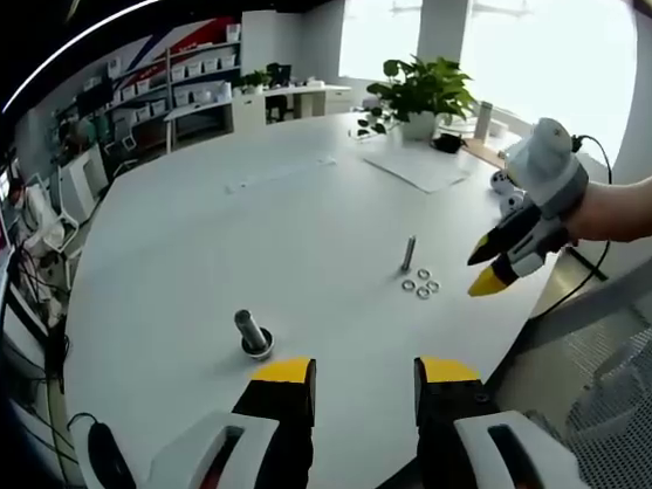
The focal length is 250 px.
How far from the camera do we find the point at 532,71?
4.285 feet

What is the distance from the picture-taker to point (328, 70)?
149.95 inches

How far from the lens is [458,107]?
751 millimetres

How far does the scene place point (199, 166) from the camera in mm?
696

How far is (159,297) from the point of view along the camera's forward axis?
0.31m

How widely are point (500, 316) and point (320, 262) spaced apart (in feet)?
0.89

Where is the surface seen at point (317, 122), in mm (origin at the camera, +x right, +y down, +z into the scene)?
(-53, -569, 1059)

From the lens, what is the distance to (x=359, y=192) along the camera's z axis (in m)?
0.52

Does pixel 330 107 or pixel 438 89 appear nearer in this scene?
pixel 438 89

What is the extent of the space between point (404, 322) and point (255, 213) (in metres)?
0.34

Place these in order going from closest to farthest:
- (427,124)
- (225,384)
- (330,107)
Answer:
(225,384) < (427,124) < (330,107)

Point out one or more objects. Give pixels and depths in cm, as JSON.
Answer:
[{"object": "washers", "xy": [411, 284], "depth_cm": 32.3}]

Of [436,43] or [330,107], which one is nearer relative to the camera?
[436,43]

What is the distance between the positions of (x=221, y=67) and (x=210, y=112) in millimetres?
1051

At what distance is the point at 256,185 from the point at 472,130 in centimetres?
117.2

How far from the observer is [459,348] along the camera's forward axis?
24.3cm

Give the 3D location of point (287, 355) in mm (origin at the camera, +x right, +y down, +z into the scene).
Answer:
(-46, 121, 253)

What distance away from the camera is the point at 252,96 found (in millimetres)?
2486
